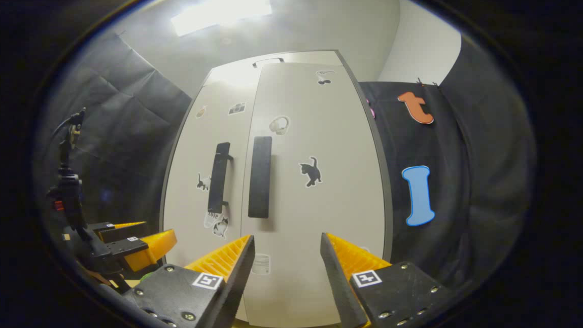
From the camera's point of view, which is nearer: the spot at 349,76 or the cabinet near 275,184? The cabinet near 275,184.
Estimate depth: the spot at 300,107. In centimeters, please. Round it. 35 cm.
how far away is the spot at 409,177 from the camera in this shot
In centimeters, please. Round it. 59 cm.
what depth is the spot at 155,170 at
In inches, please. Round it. 20 in.
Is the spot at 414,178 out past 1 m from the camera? No.
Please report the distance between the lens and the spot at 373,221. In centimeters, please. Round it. 23 cm.
